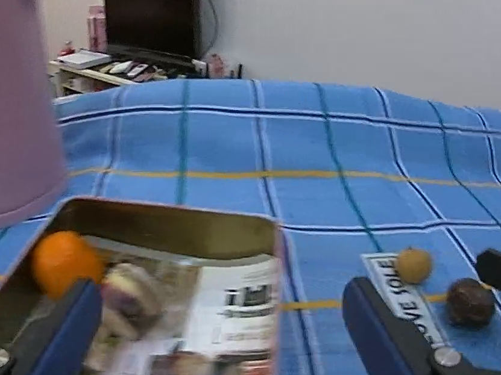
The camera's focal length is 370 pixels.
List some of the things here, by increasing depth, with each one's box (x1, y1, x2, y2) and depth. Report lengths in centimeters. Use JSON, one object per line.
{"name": "dark brown ball", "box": [446, 278, 496, 328], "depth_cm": 19.0}
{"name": "orange fruit", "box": [31, 231, 105, 300], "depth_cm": 19.9}
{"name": "white printed paper strip", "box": [362, 253, 448, 347], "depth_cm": 22.5}
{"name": "small yellow-brown fruit", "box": [395, 247, 432, 284], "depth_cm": 23.5}

